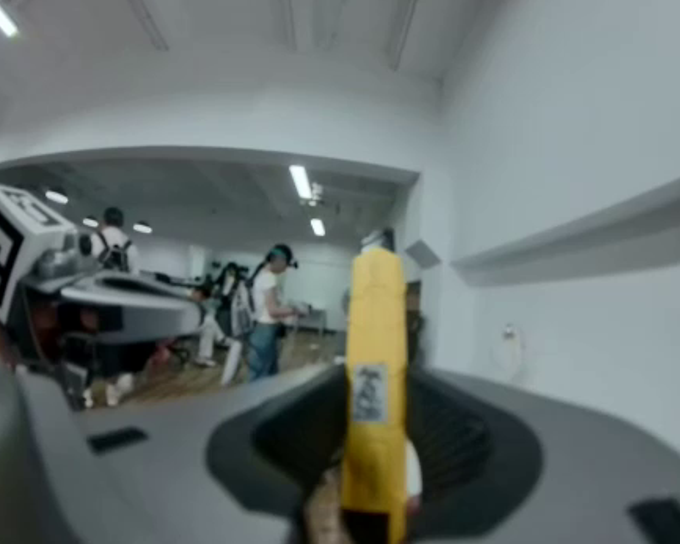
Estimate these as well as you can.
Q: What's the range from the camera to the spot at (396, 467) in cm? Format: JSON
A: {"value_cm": 9}
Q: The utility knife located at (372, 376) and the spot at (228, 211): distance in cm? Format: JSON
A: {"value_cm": 758}
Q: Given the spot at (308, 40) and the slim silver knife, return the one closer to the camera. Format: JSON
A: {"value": null}
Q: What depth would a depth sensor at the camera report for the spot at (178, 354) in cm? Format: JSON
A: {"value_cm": 313}
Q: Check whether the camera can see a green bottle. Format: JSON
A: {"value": false}
